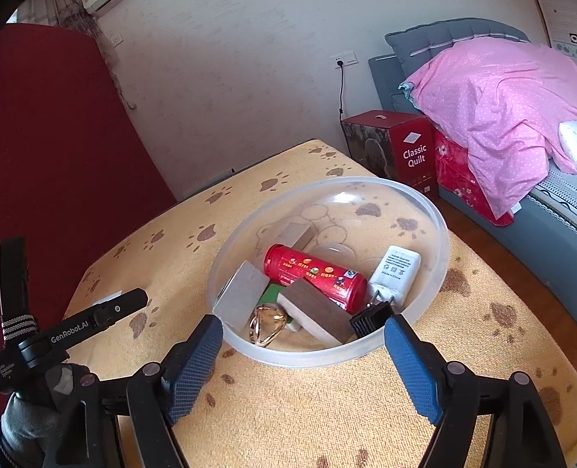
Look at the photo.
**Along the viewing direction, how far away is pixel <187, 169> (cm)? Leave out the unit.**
155.6

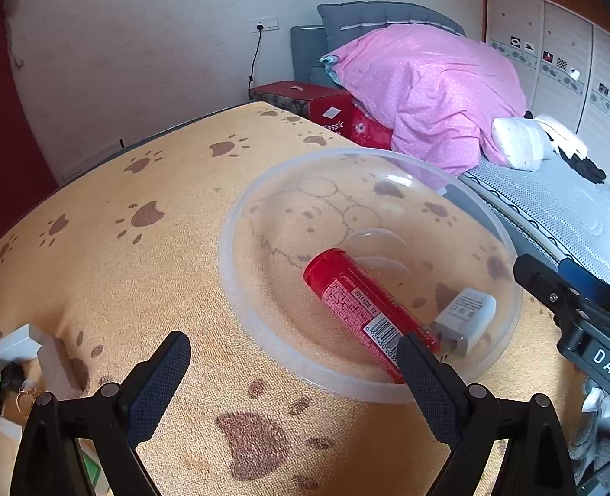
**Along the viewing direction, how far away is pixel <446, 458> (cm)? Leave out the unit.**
10.3

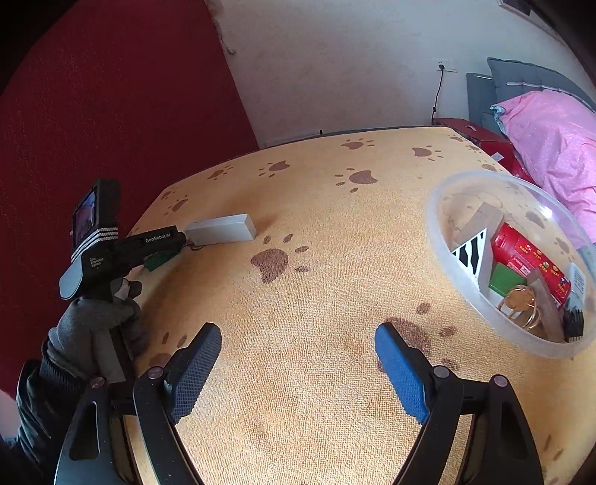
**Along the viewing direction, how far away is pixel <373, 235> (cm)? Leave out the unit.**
21.9

